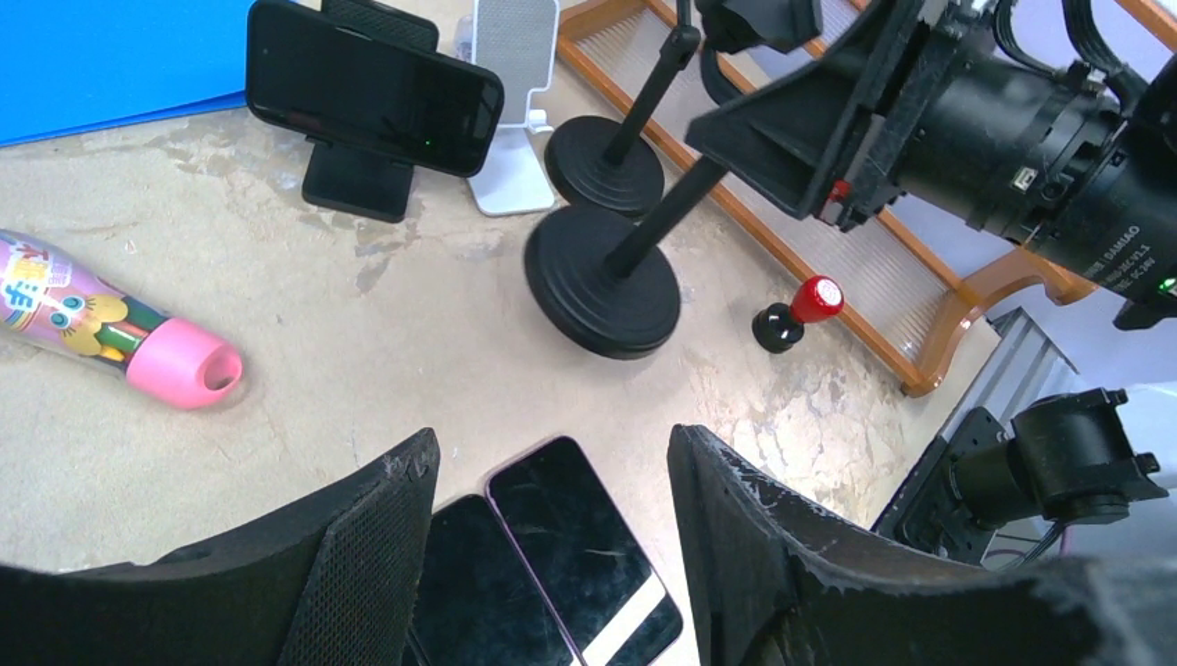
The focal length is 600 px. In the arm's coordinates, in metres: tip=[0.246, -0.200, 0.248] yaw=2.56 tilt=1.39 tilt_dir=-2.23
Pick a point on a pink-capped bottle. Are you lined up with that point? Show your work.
Pink-capped bottle: pixel (75, 315)
Going straight down, the gripper lands at: (427, 583)
Gap right in the image ≈ -0.192 m
Gap up in the image ≈ 0.104 m
Image right, in the arm's axes = (cos(yaw), sin(yaw)) = (cos(2.56), sin(2.56)) = (-0.836, 0.549)
Image up, in the arm's axes = (-sin(yaw), cos(yaw)) = (-0.549, -0.836)
Move = gap right × image right + gap up × image up = -0.192 × (-0.836, 0.549) + 0.104 × (-0.549, -0.836) = (0.103, -0.192) m
Target = tip + move = (0.246, -0.200) + (0.103, -0.192) = (0.349, -0.392) m
Distance to move = √(0.103² + (-0.192)²) = 0.218 m
Lined up (within 0.02 m)? 0.218 ≥ 0.02, so no
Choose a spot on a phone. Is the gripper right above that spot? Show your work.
Phone: pixel (386, 97)
Going straight down, the gripper lands at: (427, 583)
Gap right in the image ≈ -0.077 m
Gap up in the image ≈ 0.266 m
Image right, in the arm's axes = (cos(yaw), sin(yaw)) = (cos(2.56), sin(2.56)) = (-0.836, 0.549)
Image up, in the arm's axes = (-sin(yaw), cos(yaw)) = (-0.549, -0.836)
Move = gap right × image right + gap up × image up = -0.077 × (-0.836, 0.549) + 0.266 × (-0.549, -0.836) = (-0.082, -0.265) m
Target = tip + move = (0.246, -0.200) + (-0.082, -0.265) = (0.164, -0.465) m
Distance to move = √((-0.082)² + (-0.265)²) = 0.277 m
Lined up (within 0.02 m)? 0.277 ≥ 0.02, so no
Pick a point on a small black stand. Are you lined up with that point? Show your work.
Small black stand: pixel (357, 181)
Going straight down, the gripper lands at: (427, 583)
Gap right in the image ≈ -0.089 m
Gap up in the image ≈ 0.260 m
Image right, in the arm's axes = (cos(yaw), sin(yaw)) = (cos(2.56), sin(2.56)) = (-0.836, 0.549)
Image up, in the arm's axes = (-sin(yaw), cos(yaw)) = (-0.549, -0.836)
Move = gap right × image right + gap up × image up = -0.089 × (-0.836, 0.549) + 0.260 × (-0.549, -0.836) = (-0.068, -0.266) m
Target = tip + move = (0.246, -0.200) + (-0.068, -0.266) = (0.178, -0.466) m
Distance to move = √((-0.068)² + (-0.266)²) = 0.275 m
Lined up (within 0.02 m)? 0.275 ≥ 0.02, so no
